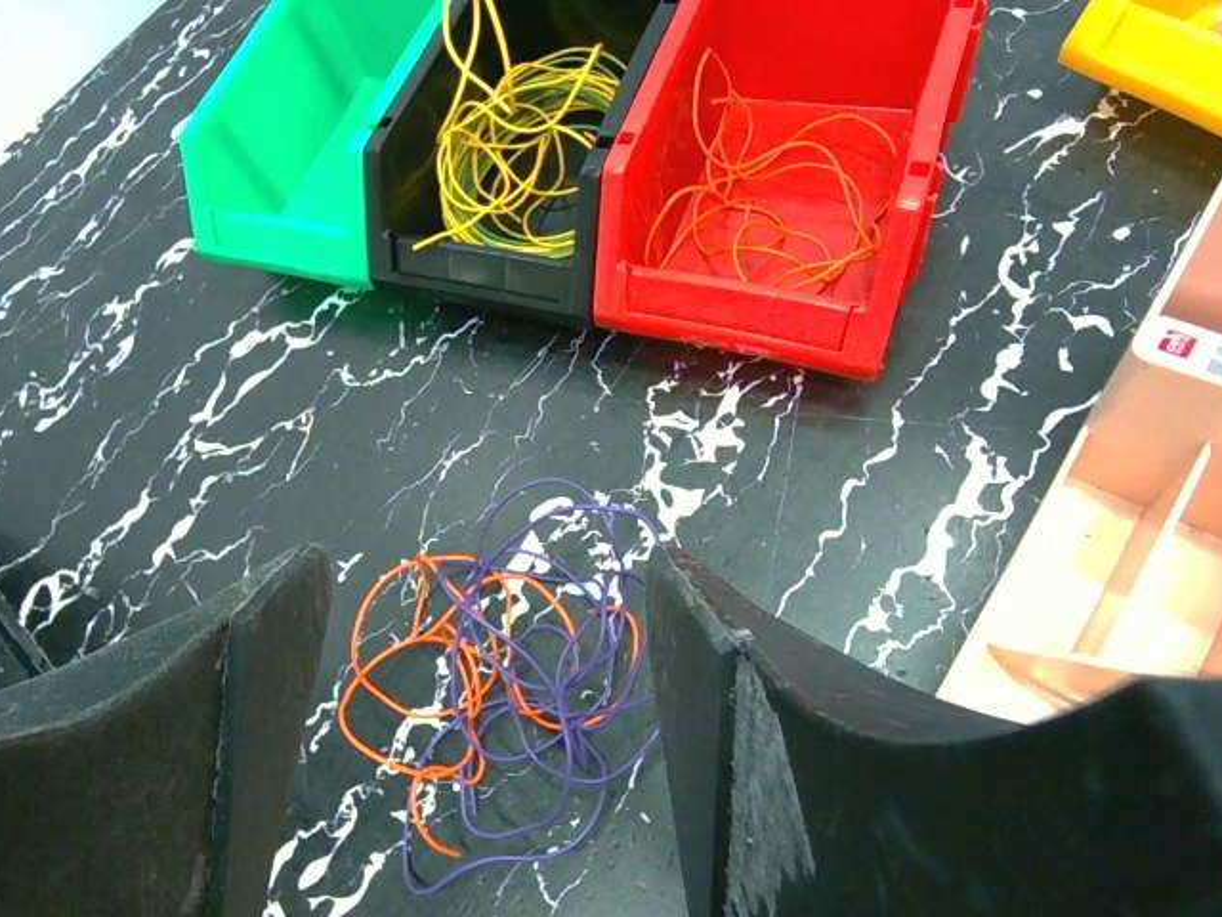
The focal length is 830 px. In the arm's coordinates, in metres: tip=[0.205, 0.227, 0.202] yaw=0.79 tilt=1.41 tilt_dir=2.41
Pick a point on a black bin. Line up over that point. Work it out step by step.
Black bin: pixel (526, 285)
Where the gripper would land: (654, 756)
Error right in the picture: about -0.033 m
Error up in the picture: about 0.201 m
Picture right, in the arm's axes = (cos(yaw), sin(yaw)) = (cos(0.79), sin(0.79)) = (0.704, 0.710)
Picture up, in the arm's axes = (-sin(yaw), cos(yaw)) = (-0.710, 0.704)
Move = error right * picture right + error up * picture up = -0.033 * (0.704, 0.710) + 0.201 * (-0.710, 0.704) = (-0.166, 0.118) m
New position = tip + move = (0.205, 0.227) + (-0.166, 0.118) = (0.039, 0.345) m
Distance to move = sqrt((-0.166)^2 + 0.118^2) = 0.204 m
Lined up already (within 0.02 m)? 0.204 >= 0.02, so no
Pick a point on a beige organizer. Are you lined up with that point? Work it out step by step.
Beige organizer: pixel (1205, 572)
Where the gripper would land: (654, 756)
Error right in the picture: about 0.188 m
Error up in the picture: about 0.042 m
Picture right, in the arm's axes = (cos(yaw), sin(yaw)) = (cos(0.79), sin(0.79)) = (0.704, 0.710)
Picture up, in the arm's axes = (-sin(yaw), cos(yaw)) = (-0.710, 0.704)
Move = error right * picture right + error up * picture up = 0.188 * (0.704, 0.710) + 0.042 * (-0.710, 0.704) = (0.103, 0.163) m
New position = tip + move = (0.205, 0.227) + (0.103, 0.163) = (0.308, 0.390) m
Distance to move = sqrt(0.103^2 + 0.163^2) = 0.193 m
Lined up (within 0.02 m)? 0.193 >= 0.02, so no
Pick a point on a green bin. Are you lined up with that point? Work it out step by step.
Green bin: pixel (300, 94)
Where the gripper would land: (654, 756)
Error right in the picture: about -0.166 m
Error up in the picture: about 0.379 m
Picture right, in the arm's axes = (cos(yaw), sin(yaw)) = (cos(0.79), sin(0.79)) = (0.704, 0.710)
Picture up, in the arm's axes = (-sin(yaw), cos(yaw)) = (-0.710, 0.704)
Move = error right * picture right + error up * picture up = -0.166 * (0.704, 0.710) + 0.379 * (-0.710, 0.704) = (-0.386, 0.149) m
New position = tip + move = (0.205, 0.227) + (-0.386, 0.149) = (-0.181, 0.376) m
Distance to move = sqrt((-0.386)^2 + 0.149^2) = 0.414 m
Lined up (within 0.02 m)? 0.414 >= 0.02, so no
